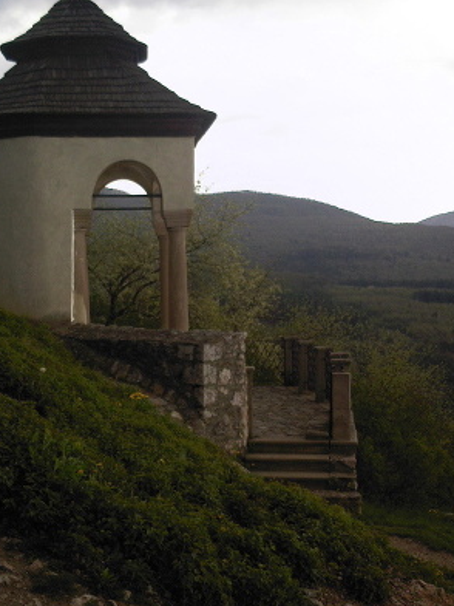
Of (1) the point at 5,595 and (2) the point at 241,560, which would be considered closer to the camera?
(1) the point at 5,595

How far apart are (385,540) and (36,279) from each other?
7.65 metres

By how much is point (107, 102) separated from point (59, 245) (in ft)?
7.94

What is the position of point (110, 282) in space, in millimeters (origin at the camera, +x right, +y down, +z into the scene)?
(-3145, -561, 24196)

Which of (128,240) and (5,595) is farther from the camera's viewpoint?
(128,240)

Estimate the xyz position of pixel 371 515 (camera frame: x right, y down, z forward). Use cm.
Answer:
(245, 360, 1520)

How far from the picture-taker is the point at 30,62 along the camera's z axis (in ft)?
51.7

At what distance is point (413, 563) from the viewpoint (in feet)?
28.5

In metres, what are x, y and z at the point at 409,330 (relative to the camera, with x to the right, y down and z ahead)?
(14.19, 2.10, 69.86)

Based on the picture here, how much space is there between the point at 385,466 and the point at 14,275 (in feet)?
31.9

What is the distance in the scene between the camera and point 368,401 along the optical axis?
2235 centimetres

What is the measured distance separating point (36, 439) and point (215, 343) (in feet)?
17.1

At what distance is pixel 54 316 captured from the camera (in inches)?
568

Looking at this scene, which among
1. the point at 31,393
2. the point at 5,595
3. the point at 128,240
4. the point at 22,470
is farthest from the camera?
the point at 128,240

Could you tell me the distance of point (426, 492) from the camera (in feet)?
69.3

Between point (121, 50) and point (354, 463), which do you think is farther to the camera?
point (121, 50)

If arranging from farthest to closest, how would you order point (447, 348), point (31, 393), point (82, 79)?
point (447, 348) > point (82, 79) > point (31, 393)

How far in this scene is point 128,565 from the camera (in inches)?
248

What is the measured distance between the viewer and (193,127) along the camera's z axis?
48.1ft

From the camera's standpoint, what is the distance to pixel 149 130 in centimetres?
1464

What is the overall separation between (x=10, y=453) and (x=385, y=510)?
35.8 ft

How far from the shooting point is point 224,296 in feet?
88.3

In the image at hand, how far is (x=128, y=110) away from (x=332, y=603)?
9370 mm
